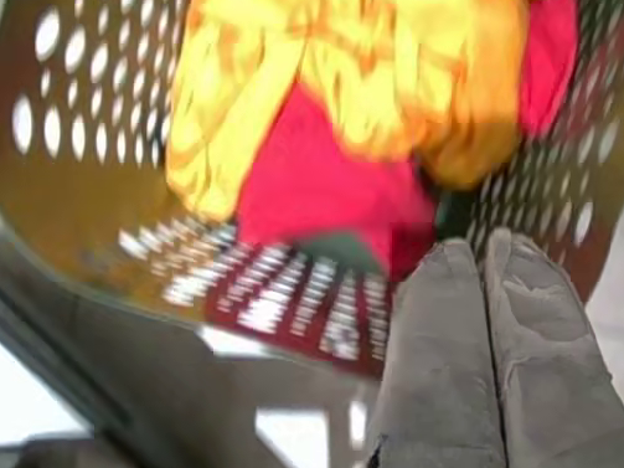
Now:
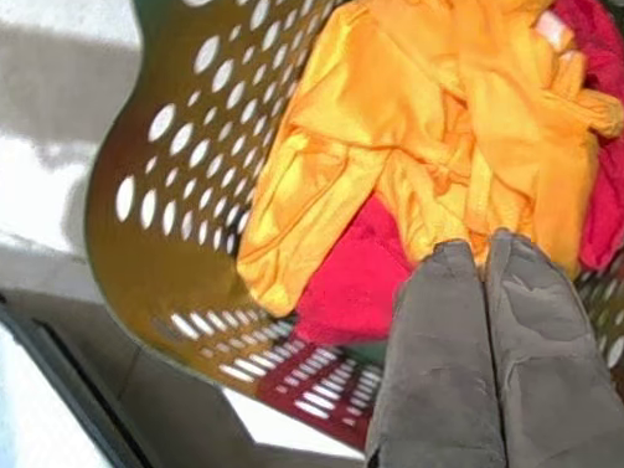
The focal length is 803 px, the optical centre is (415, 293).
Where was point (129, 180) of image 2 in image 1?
[23, 104]
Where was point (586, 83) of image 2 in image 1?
out of view
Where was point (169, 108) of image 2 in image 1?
[53, 17]
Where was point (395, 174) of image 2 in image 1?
[316, 57]
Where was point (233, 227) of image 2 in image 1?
[155, 135]
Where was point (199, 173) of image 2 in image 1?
[103, 82]
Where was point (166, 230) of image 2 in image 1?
[78, 151]
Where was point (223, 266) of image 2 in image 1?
[151, 178]
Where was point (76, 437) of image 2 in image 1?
[23, 381]
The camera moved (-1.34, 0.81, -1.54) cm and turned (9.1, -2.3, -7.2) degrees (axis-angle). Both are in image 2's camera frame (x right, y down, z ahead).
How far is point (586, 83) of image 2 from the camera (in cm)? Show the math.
In image 1: out of view, so can't triangulate
Depth by eye ≈ 55.9 cm
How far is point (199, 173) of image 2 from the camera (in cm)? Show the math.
In image 1: (103, 82)
Lens distortion: small
With the camera's turn undone = (103, 82) rotated by (-9.1, 2.3, 7.2) degrees = (168, 182)
Shift in x = 168 − 199 = -31 px
Pixels from centre = 168 − 415 = -247 px
Depth = (focal length × move right − pixels from centre × move ahead) ÷ shift = (803 × (-1.34) − (-247) × (-1.54)) ÷ (-31) = (-1076.02 − 380.38) ÷ (-31) = -1456.4 ÷ (-31) = 47.0 cm
